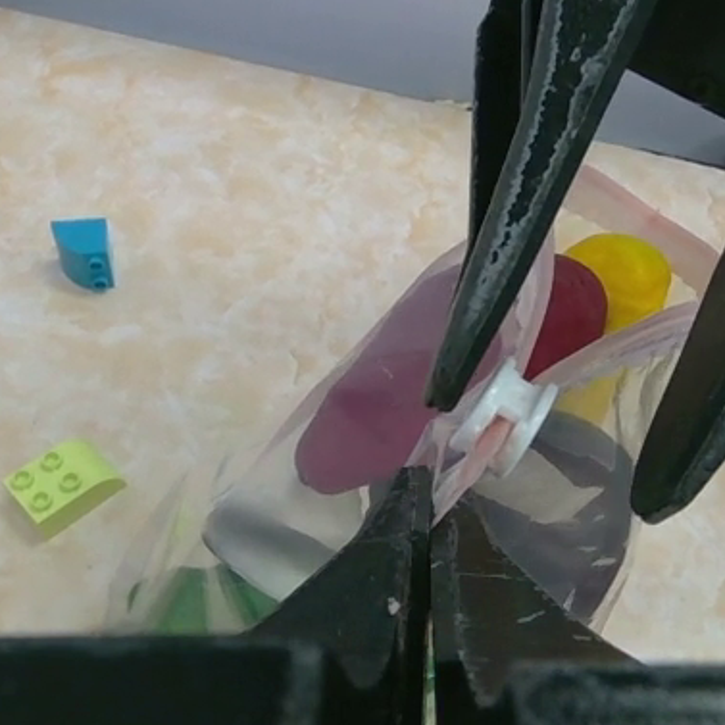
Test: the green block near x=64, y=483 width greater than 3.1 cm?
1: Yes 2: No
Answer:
1: Yes
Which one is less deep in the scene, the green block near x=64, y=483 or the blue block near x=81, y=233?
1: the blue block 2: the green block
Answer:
2: the green block
